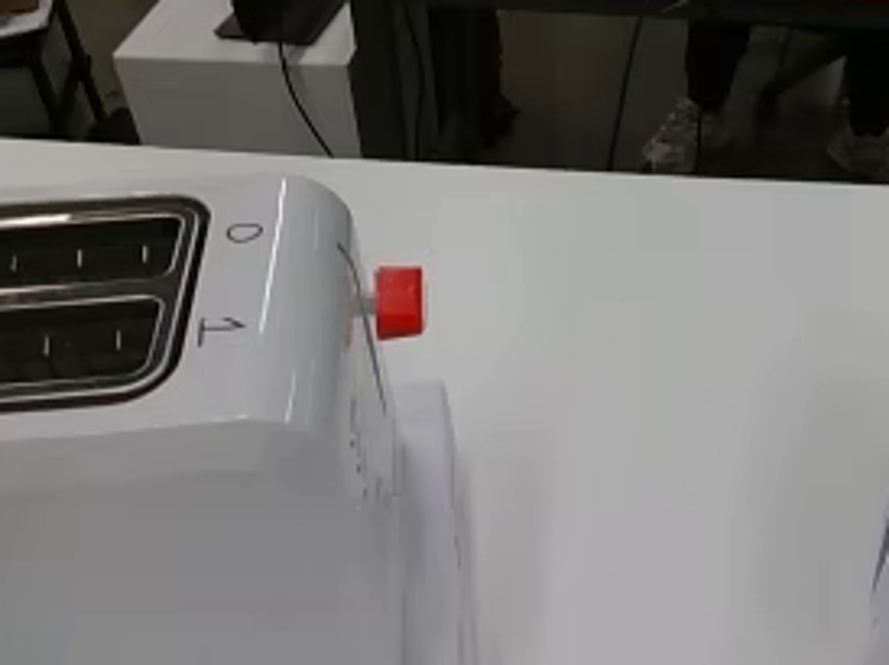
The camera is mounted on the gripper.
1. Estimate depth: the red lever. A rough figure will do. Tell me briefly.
Estimated at 40 centimeters.
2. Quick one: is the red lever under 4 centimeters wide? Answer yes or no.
yes
